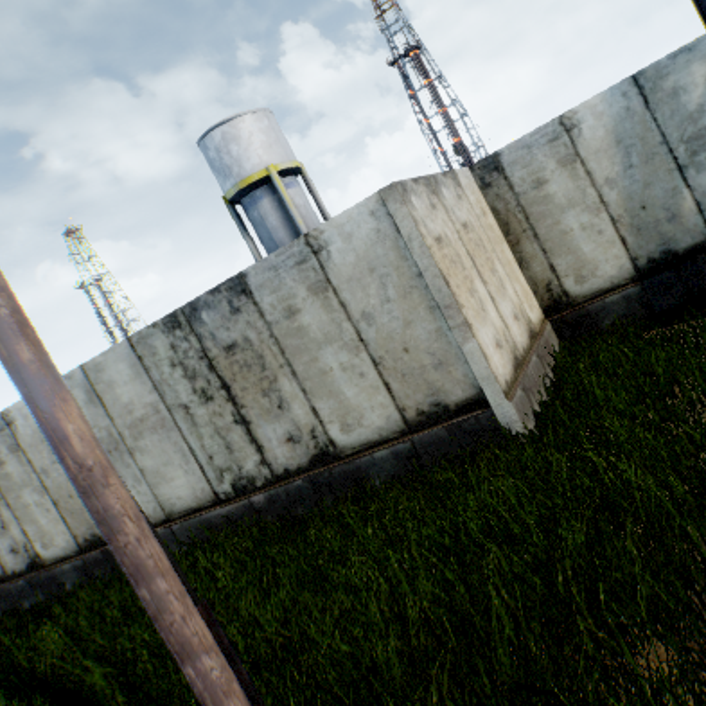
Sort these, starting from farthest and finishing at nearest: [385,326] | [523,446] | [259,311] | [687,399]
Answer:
[259,311]
[385,326]
[523,446]
[687,399]

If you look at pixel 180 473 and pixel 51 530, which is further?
pixel 51 530

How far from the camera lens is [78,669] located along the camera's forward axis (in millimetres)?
7423

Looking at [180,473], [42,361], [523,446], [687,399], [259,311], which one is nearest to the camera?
[42,361]

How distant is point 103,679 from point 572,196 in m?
8.69

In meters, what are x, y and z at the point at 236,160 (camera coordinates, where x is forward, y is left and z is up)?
(27.93, 5.56, 9.42)

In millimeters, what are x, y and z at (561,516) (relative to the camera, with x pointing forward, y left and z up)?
(5083, -1852, -1417)

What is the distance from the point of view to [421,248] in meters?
6.73

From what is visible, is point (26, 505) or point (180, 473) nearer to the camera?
point (180, 473)

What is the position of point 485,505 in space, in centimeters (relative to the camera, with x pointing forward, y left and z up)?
(579, -134, -148)

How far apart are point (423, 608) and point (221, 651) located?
1668 mm

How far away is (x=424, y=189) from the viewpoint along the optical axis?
7326 mm

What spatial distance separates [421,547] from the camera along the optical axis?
5.94m

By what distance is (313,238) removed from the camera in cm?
738

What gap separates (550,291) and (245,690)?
24.7 feet

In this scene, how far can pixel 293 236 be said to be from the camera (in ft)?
94.4

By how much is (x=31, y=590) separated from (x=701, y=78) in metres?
15.1

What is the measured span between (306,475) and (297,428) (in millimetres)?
718

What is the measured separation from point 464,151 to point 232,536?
71.7 m

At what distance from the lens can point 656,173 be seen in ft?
26.4

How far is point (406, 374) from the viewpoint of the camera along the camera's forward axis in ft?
24.5

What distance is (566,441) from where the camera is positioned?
5942 millimetres

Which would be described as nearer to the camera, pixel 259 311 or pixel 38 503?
pixel 259 311
